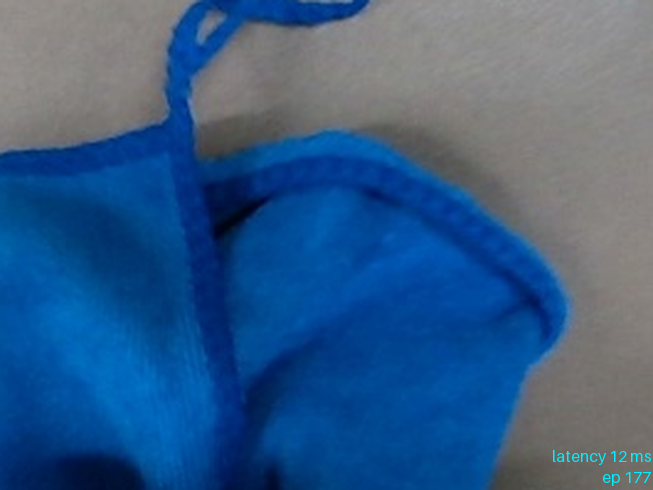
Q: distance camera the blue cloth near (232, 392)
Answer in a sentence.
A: It's 0.146m away.
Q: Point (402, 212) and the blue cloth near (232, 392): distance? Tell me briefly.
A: Best guess: 0.040m.
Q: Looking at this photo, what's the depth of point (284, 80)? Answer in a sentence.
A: That's 0.168m.
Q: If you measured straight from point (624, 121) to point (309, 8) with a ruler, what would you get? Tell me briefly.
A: Straight line: 0.059m.
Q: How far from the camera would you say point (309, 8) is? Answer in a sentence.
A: Its depth is about 0.165m.
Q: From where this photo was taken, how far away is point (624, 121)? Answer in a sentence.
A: It's about 0.167m away.
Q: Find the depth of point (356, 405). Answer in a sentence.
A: The depth is 0.151m.
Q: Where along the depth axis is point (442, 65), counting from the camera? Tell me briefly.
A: About 0.166m.
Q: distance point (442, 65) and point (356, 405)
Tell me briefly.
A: About 0.061m apart.
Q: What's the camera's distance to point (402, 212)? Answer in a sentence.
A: It's roughly 0.156m from the lens.
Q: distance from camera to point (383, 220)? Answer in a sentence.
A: The depth is 0.155m.
